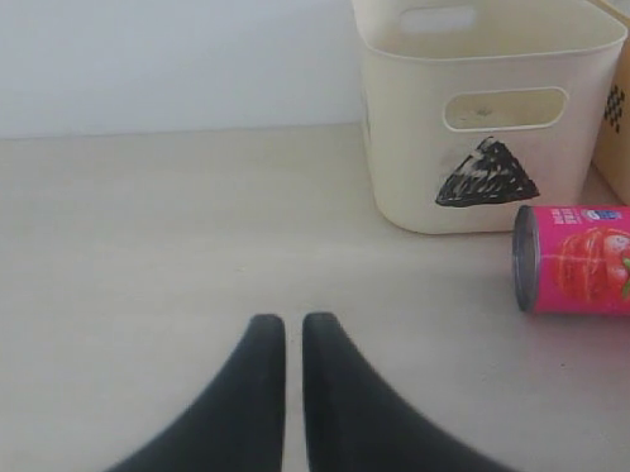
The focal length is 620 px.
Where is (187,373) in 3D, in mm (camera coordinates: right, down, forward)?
(-77, 83, 378)

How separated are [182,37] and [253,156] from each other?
14.6 centimetres

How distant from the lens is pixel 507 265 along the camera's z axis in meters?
0.457

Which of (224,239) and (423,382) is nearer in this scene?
(423,382)

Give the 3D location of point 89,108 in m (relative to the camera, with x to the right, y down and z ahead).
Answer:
(-0.253, -0.143, 0.688)

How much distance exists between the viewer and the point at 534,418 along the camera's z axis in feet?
1.123

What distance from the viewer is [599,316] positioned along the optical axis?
1.333 feet

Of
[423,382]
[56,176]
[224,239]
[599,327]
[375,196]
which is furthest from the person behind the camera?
[56,176]

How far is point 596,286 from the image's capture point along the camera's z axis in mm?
371

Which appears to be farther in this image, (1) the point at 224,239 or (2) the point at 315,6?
(2) the point at 315,6

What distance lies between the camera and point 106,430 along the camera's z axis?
345mm

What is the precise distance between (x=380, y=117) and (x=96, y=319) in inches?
9.70

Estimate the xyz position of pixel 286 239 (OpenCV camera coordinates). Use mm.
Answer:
(-23, 3, 497)

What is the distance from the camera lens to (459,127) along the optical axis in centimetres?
45.4

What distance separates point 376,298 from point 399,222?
8.7 centimetres

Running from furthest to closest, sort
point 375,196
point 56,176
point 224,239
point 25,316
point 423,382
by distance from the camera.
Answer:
point 56,176, point 375,196, point 224,239, point 25,316, point 423,382

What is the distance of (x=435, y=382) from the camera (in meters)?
0.365

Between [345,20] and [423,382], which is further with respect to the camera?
[345,20]

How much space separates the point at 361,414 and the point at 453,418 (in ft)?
0.930

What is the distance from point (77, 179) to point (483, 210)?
0.389 m

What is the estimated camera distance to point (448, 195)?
1.524ft

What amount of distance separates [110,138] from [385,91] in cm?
38.0

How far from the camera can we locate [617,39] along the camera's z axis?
40.7 cm
